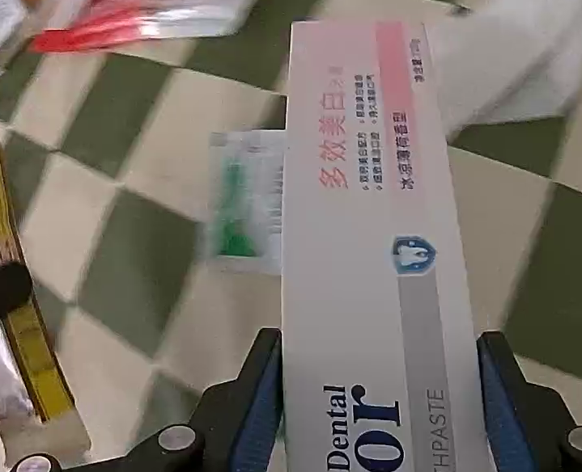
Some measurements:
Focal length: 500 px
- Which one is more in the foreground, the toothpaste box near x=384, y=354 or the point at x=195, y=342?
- the toothpaste box near x=384, y=354
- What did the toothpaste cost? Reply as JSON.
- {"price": null, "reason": "can't tell from the photo"}
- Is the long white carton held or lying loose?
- Held between the gripper's jaws
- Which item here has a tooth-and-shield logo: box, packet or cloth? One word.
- Box
